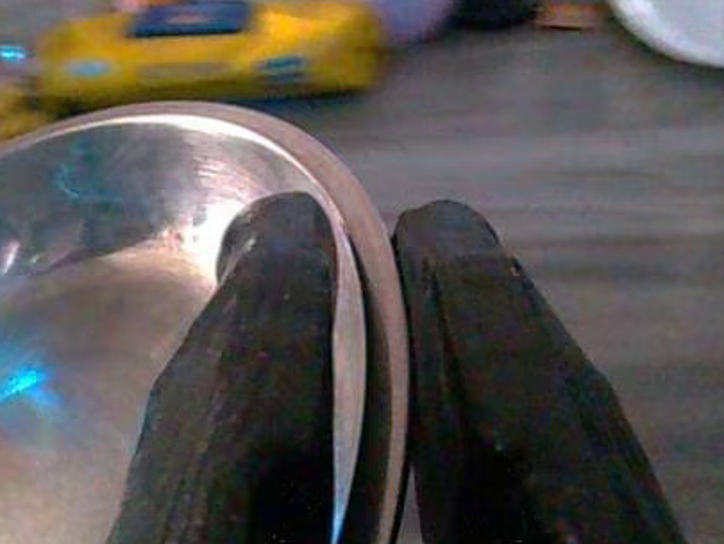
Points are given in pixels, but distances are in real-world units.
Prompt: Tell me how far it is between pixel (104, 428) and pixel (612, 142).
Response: 12.6 in.

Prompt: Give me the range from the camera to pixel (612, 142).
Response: 15.3 in.

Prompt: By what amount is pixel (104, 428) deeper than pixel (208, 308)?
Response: 3.0 in.

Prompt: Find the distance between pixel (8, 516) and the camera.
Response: 5.6 in.

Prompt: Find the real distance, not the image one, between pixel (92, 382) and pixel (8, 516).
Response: 1.2 in.

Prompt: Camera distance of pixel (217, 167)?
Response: 6.0 in.

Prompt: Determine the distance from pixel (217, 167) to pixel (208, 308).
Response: 3.3 in.

